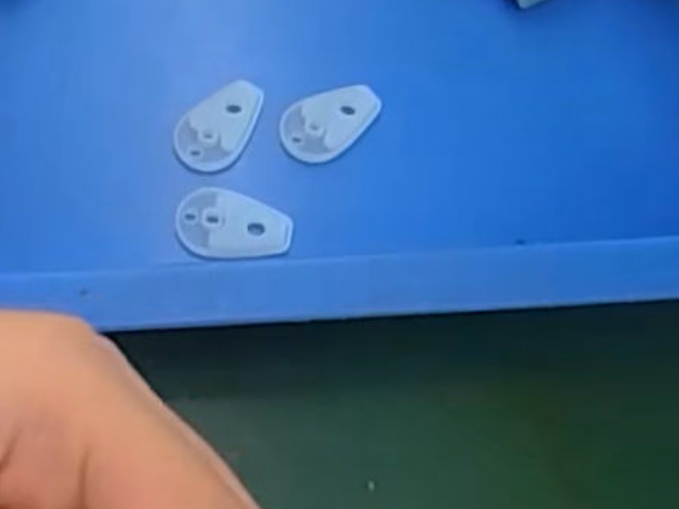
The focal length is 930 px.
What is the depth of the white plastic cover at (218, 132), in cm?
30.4
